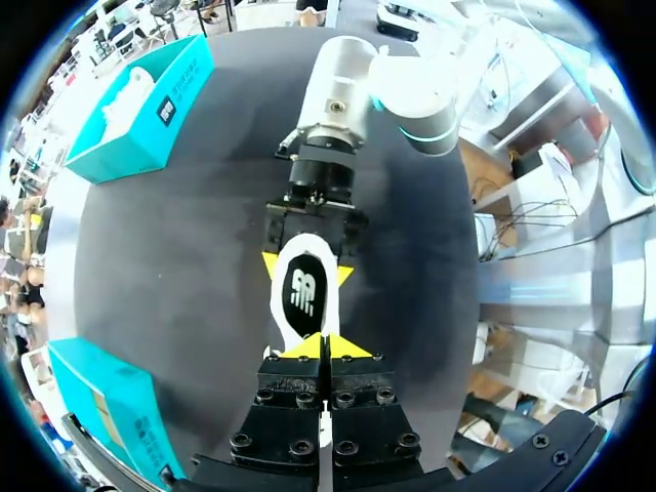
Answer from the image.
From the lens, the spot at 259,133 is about 0.359 m away.
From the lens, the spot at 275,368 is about 0.080 m away.
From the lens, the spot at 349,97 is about 0.219 m away.
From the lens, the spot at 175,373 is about 0.273 m away.
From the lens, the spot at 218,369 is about 0.287 m away.
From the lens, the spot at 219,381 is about 0.283 m away.
